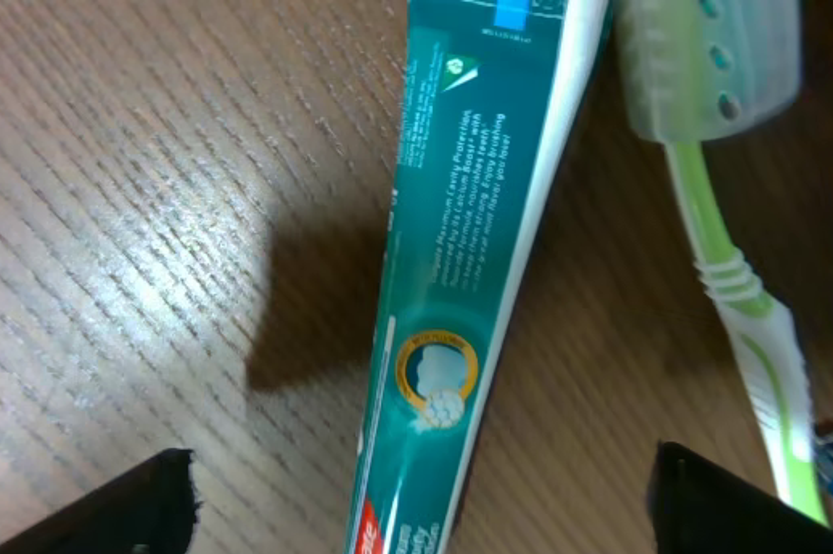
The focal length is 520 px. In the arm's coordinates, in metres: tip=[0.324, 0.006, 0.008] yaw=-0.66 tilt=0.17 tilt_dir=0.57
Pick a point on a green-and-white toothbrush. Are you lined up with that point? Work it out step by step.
Green-and-white toothbrush: at (708, 48)
Going straight down, the gripper lands at: (404, 463)
Error right in the image ≈ 0.048 m
Error up in the image ≈ 0.073 m
Image right, in the arm's axes = (cos(yaw), sin(yaw)) = (cos(-0.66), sin(-0.66)) = (0.790, -0.613)
Image up, in the arm's axes = (-sin(yaw), cos(yaw)) = (0.613, 0.790)
Move = error right · image right + error up · image up = 0.048 · (0.790, -0.613) + 0.073 · (0.613, 0.790) = (0.083, 0.028) m
Goal = tip + move = (0.324, 0.006) + (0.083, 0.028) = (0.407, 0.034) m
Length of the move = √(0.083² + 0.028²) = 0.088 m
Lined up (within 0.02 m)? 0.088 ≥ 0.02, so no
